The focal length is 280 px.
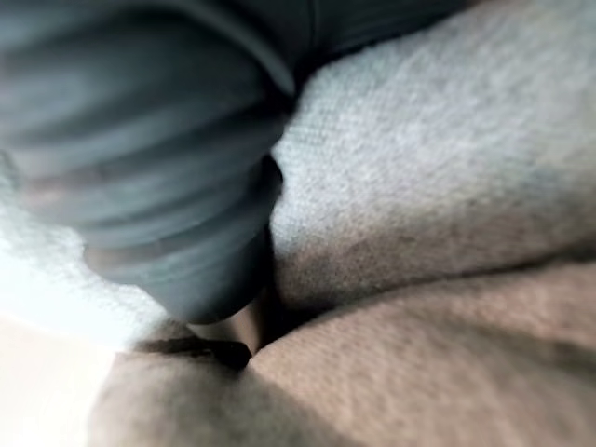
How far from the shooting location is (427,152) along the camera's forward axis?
0.192 feet

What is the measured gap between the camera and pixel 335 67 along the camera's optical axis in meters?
0.061

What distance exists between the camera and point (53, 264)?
6.9cm

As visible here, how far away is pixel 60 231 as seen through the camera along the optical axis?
0.212 ft

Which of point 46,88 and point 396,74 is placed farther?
point 396,74

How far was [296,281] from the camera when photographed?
2.83 inches

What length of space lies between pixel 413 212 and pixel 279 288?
0.123ft

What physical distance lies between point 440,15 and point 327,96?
0.025m

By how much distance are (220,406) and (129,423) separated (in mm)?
26

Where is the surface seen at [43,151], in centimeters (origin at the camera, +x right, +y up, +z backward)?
(-3.8, 1.3, -4.3)

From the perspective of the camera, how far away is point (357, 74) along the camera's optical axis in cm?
6.0

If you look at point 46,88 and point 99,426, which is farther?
point 99,426

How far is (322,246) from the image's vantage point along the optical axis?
6.6cm

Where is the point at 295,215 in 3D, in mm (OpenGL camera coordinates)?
(1, 5, -67)

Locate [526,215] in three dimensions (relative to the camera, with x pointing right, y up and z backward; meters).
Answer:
(0.063, 0.005, -0.075)

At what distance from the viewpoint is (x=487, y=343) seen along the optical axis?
47mm

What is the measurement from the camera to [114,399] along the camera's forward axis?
77mm

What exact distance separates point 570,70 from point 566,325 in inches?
1.70

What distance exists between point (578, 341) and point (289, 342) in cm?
5.2

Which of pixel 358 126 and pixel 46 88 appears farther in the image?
pixel 358 126

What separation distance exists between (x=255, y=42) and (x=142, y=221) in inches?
1.41
